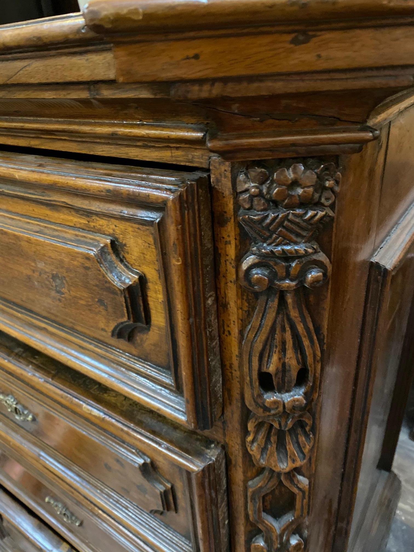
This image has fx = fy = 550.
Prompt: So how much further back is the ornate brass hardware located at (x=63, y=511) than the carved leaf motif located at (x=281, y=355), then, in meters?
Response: 0.373

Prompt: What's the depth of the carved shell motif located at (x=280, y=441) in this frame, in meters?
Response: 0.519

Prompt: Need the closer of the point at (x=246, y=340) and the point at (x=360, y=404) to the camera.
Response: point at (x=246, y=340)

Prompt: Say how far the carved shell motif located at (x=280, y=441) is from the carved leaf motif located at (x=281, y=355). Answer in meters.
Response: 0.110

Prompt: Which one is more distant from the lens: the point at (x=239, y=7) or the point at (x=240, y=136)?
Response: point at (x=240, y=136)

